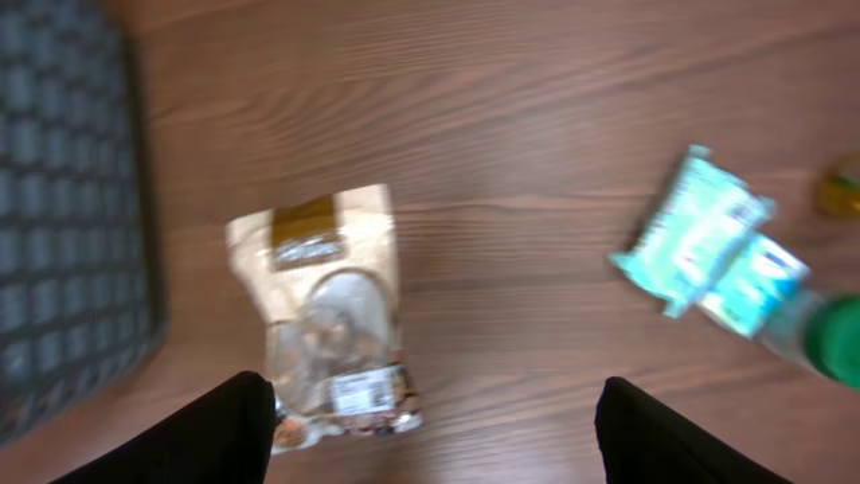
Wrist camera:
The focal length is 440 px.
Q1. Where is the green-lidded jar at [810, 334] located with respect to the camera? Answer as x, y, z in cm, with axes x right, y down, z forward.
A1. (27.3, 6.5, 31.0)

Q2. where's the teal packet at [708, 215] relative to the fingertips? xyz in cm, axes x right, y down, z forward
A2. (22.9, -5.6, 26.1)

